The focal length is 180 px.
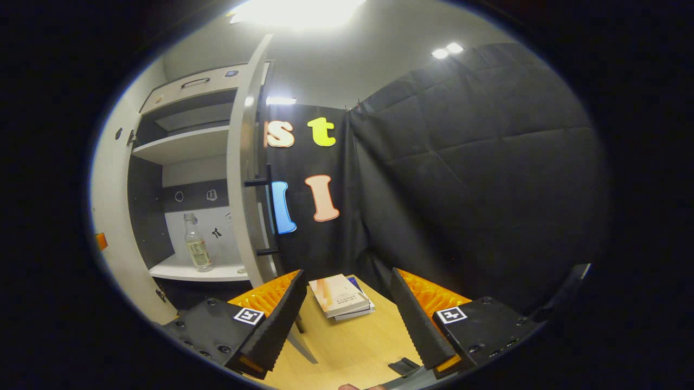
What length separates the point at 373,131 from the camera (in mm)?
1030

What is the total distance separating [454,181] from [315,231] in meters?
0.78

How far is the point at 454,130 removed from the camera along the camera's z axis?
1.863ft

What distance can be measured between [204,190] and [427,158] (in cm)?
92.0

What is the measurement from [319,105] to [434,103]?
100.3cm

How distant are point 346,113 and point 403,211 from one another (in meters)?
1.03

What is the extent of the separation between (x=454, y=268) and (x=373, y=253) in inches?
21.55

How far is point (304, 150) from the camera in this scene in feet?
3.40

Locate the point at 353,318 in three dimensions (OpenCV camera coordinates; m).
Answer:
(0.025, 0.556, 0.543)

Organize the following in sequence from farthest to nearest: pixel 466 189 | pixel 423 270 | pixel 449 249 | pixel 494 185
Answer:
pixel 423 270 → pixel 449 249 → pixel 466 189 → pixel 494 185

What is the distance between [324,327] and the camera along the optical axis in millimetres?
479

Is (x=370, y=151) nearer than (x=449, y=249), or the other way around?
(x=449, y=249)

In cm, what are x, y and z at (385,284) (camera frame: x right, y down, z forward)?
(24.9, 63.5, 97.6)

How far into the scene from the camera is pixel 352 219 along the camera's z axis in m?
1.12

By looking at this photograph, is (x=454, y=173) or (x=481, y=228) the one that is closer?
(x=481, y=228)

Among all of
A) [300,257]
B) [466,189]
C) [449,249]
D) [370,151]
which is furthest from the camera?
[370,151]

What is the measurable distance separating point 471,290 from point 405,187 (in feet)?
2.26

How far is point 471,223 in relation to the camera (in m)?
0.55

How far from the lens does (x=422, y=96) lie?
0.66 meters

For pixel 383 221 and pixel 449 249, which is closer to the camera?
pixel 449 249

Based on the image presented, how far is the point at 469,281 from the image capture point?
546mm

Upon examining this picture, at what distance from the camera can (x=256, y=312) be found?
0.211ft

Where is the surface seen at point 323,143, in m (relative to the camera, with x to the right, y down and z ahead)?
(-0.164, -0.435, 1.134)
